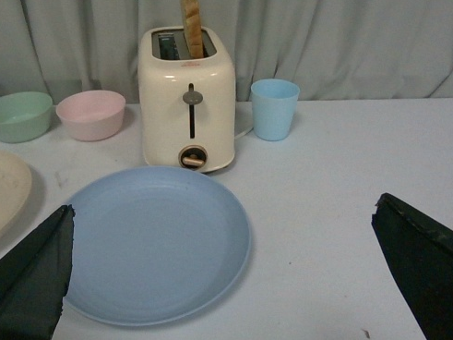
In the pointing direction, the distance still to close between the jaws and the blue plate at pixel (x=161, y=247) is 21 cm.
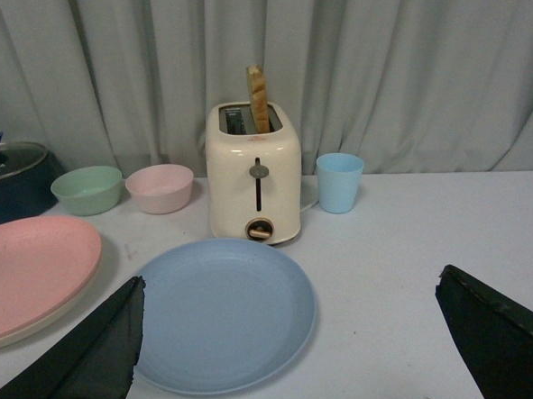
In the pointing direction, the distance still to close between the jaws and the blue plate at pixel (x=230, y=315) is 21 cm.
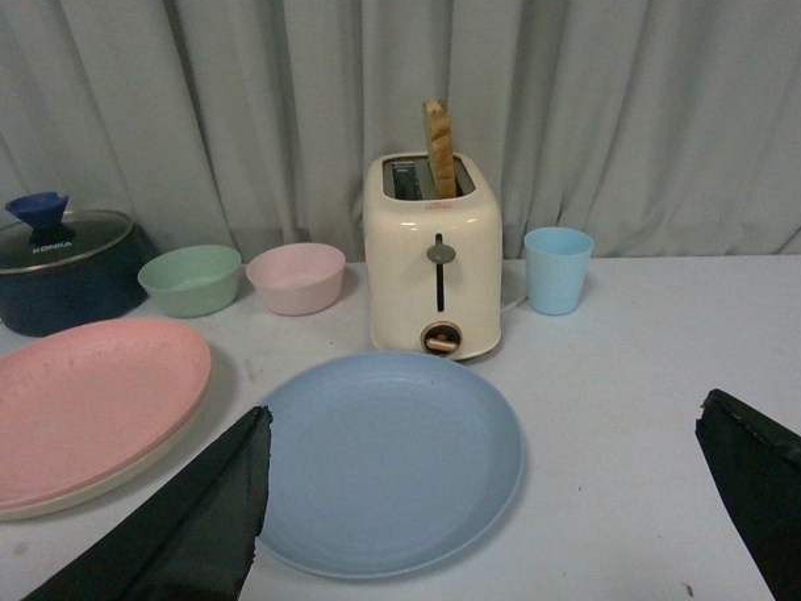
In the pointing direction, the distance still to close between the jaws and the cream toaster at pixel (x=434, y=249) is 33 cm.
